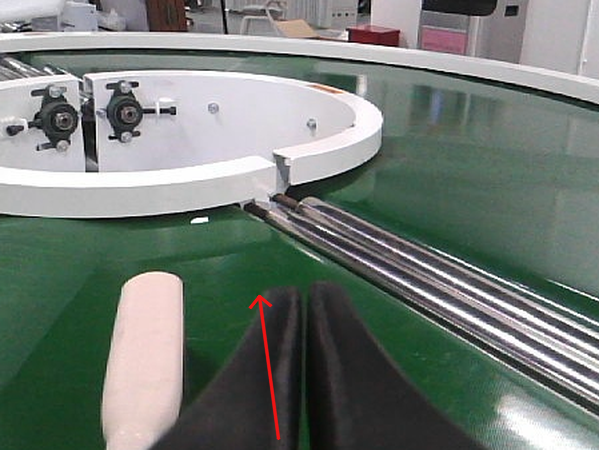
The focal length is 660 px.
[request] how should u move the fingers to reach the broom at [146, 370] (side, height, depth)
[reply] 7.4 centimeters to the left, 13.7 centimeters down and 16.4 centimeters forward
